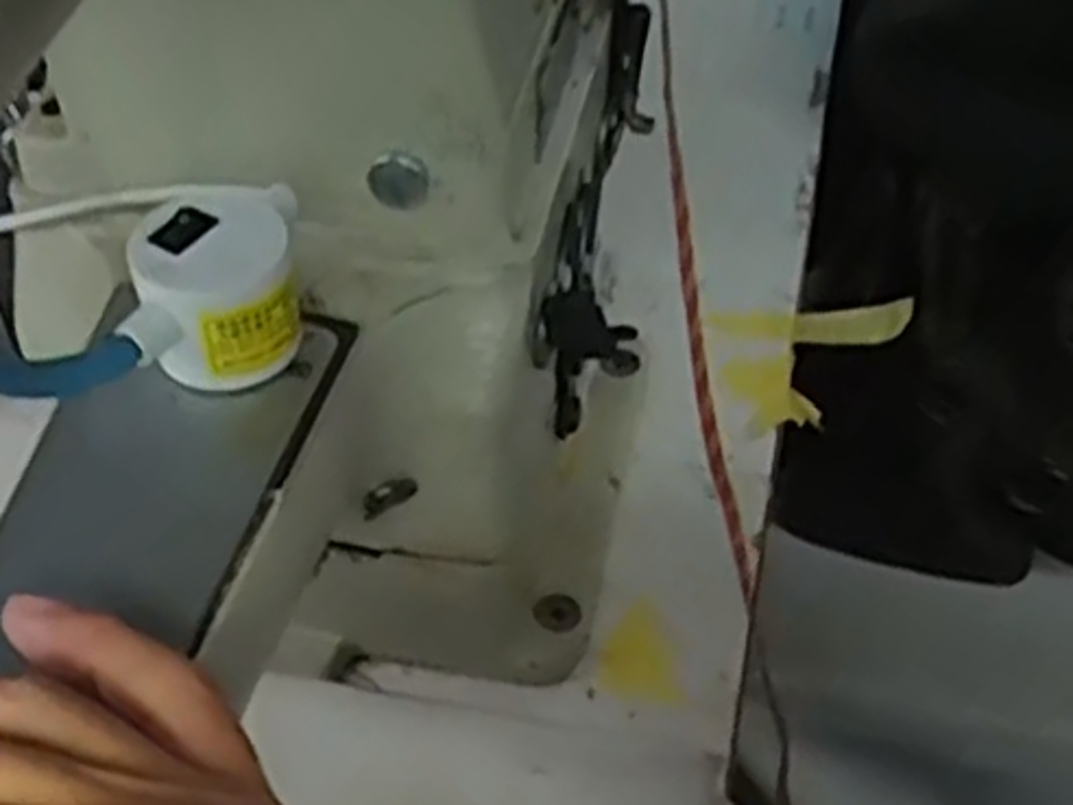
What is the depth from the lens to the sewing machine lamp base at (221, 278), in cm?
31.5
